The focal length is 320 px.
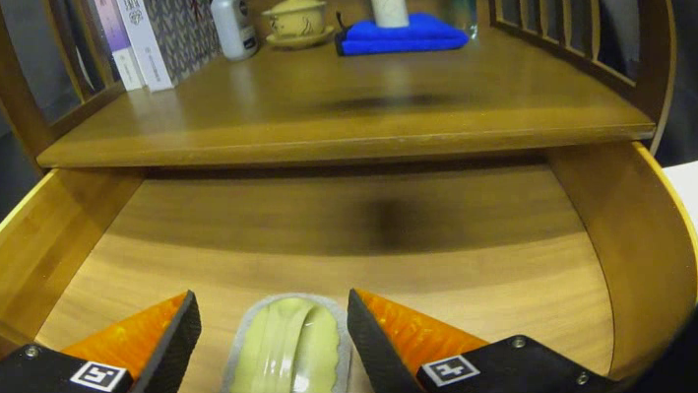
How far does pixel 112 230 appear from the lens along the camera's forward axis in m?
0.261

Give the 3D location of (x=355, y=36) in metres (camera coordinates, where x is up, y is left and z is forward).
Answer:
(0.185, -0.016, 0.295)

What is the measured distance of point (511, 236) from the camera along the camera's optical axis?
0.775ft

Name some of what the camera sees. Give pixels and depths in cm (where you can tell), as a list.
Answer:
- open wooden drawer (633, 255)
- pale-green oval scrubbing brush (286, 366): 13.7 cm

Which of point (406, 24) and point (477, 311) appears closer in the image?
point (477, 311)

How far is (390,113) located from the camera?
0.197 metres

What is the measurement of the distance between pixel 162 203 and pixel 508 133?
1.023ft

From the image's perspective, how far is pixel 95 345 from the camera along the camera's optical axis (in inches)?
3.04

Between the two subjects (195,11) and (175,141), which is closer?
(175,141)

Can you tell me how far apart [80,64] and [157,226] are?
23.2 centimetres

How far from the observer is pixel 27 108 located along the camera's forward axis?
0.570 feet

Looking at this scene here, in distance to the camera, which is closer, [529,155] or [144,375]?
[144,375]

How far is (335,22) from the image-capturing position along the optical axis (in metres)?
0.395

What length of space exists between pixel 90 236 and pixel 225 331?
0.186 meters

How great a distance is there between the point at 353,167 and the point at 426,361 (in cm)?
24.2

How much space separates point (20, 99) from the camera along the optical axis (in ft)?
0.536

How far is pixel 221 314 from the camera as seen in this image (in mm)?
199

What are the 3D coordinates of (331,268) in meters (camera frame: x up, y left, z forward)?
(-0.059, 0.011, 0.229)
